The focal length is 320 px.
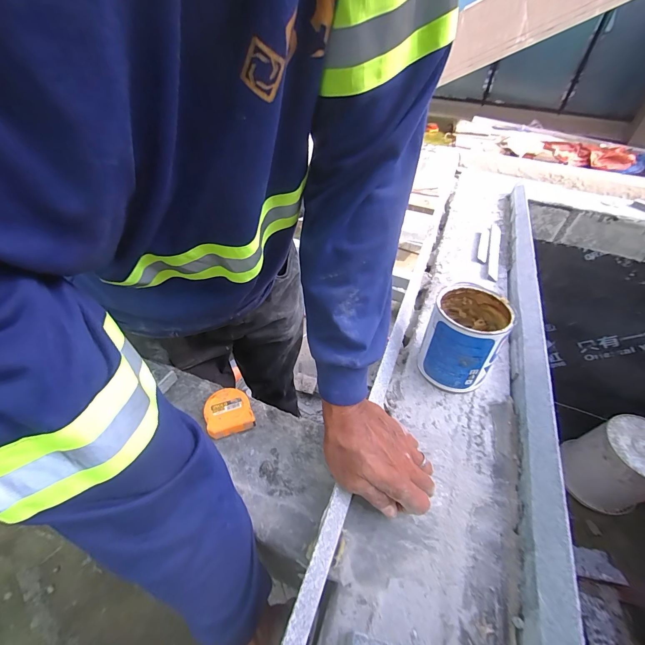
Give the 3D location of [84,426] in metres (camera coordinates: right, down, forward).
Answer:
(-0.127, 0.056, 0.171)

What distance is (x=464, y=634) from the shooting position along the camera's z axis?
0.29 meters

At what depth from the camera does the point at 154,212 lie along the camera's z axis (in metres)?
0.23

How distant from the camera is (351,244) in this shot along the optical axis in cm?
29.0

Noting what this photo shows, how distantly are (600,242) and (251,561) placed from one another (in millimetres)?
1281

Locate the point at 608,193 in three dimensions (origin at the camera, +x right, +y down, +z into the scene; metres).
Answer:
(0.939, -0.423, 1.055)

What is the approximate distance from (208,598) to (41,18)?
0.39 metres

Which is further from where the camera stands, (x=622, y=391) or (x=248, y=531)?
(x=622, y=391)

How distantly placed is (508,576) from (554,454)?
5.41 inches

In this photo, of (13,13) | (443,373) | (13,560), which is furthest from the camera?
(13,560)

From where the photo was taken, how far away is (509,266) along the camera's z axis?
739mm

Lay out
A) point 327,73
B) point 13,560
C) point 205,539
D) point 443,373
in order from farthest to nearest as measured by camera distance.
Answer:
point 13,560 > point 443,373 > point 205,539 > point 327,73

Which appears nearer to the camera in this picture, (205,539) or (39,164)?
(39,164)

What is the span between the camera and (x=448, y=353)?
1.437 feet

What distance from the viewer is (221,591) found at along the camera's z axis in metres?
0.29

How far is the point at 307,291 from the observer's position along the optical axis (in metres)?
0.33

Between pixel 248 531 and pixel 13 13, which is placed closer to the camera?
pixel 13 13

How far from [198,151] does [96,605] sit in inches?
61.34

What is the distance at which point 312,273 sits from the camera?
314 millimetres

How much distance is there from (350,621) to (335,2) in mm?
472

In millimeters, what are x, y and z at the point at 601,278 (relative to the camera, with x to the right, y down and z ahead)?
(957, -151, 1100)

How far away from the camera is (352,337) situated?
0.31 metres
